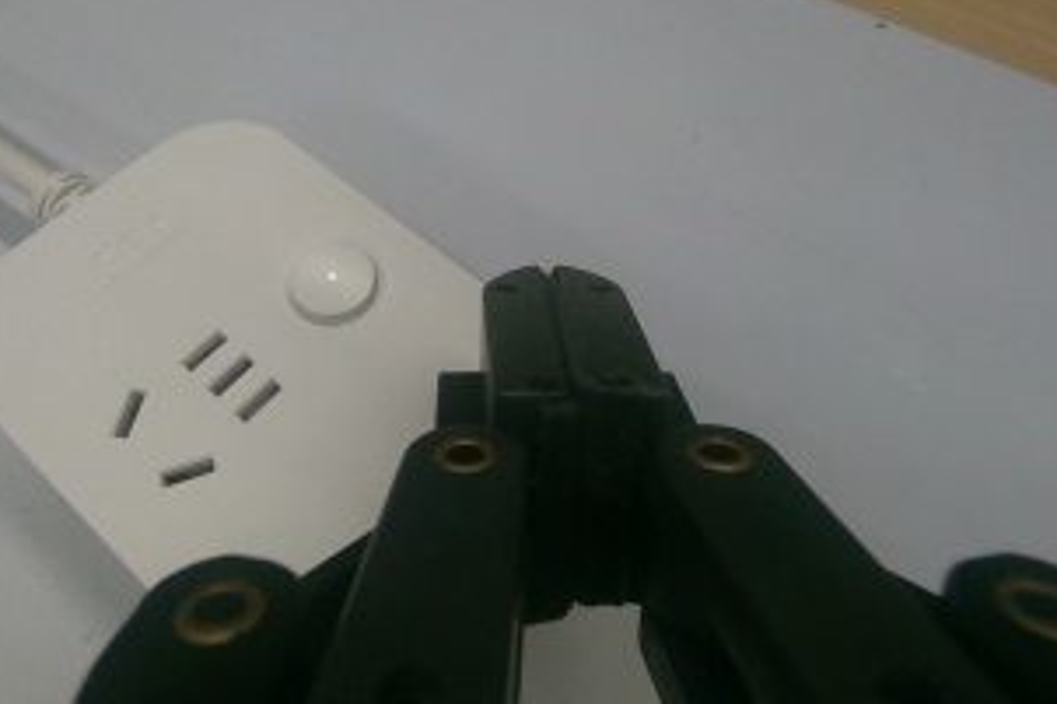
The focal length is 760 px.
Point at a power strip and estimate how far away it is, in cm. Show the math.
Pixel: (211, 337)
Opposite edges: (67, 499), (383, 212)
Size in pixels = √((383 − 67)² + (499 − 212)²) = 427 px
Real size ≈ 6.7 cm
Depth = focal length × real size / size in pixels = 760 × 6.7 / 427 = 11.9 cm
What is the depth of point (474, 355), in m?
0.120
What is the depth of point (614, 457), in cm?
7.7
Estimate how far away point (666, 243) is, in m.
0.174
